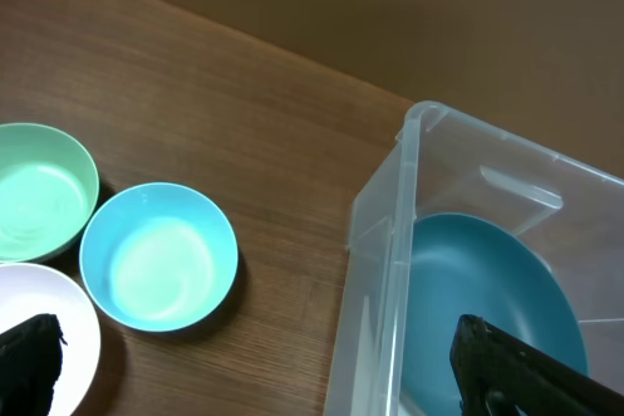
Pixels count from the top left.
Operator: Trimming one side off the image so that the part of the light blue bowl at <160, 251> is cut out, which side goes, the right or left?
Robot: left
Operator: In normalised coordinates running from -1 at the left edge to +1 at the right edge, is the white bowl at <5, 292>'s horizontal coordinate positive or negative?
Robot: negative
